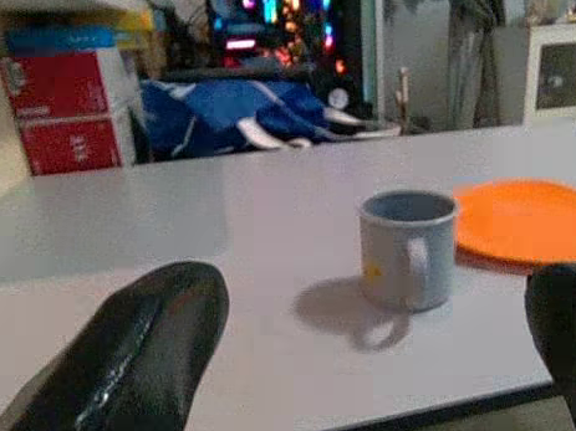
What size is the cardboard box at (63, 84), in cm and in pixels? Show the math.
Actual size ≈ 23.2 cm
Edge pixels: (7, 90), (134, 78)
Size in pixels = √((134 − 7)² + (90 − 78)²) = 128 px
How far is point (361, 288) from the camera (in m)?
0.426
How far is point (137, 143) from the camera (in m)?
0.979
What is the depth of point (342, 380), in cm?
32.1
